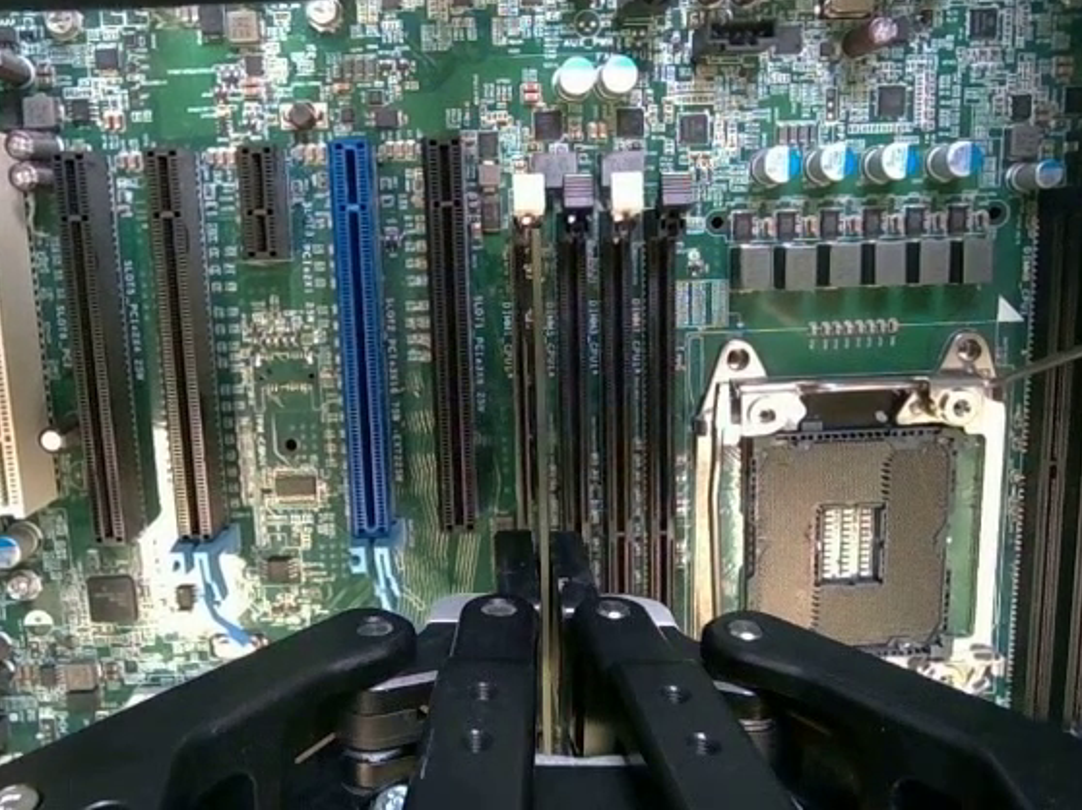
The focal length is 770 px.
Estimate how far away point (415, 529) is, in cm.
18.8
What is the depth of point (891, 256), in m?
0.174
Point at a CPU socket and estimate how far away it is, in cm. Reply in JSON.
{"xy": [850, 529], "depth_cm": 18.7}
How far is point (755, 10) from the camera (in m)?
0.172
